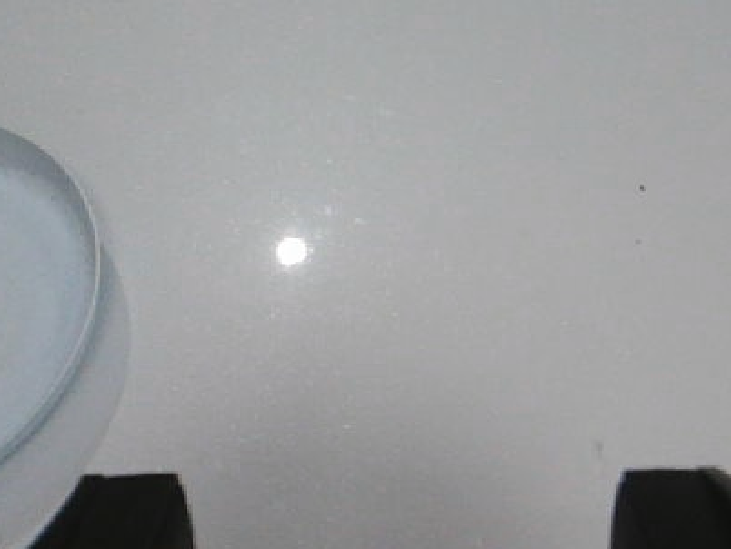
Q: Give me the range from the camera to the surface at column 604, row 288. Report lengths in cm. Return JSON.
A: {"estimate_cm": 35.9}
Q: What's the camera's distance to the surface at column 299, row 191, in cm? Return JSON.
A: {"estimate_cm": 39.2}
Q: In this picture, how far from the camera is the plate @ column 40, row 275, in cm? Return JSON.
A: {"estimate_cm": 38.0}
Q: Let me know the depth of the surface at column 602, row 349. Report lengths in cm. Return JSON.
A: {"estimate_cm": 34.6}
